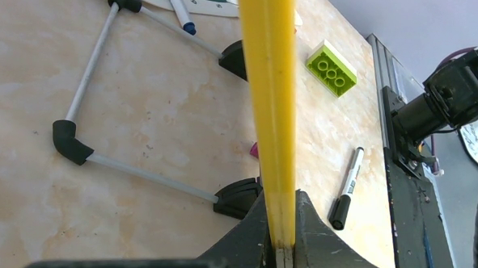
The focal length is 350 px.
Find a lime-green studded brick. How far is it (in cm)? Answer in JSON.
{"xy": [329, 66], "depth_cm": 46.0}
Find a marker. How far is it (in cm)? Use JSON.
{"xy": [174, 2], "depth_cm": 30.9}
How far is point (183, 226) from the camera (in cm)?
21.2
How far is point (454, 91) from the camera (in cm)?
48.0
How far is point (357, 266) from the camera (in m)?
0.080
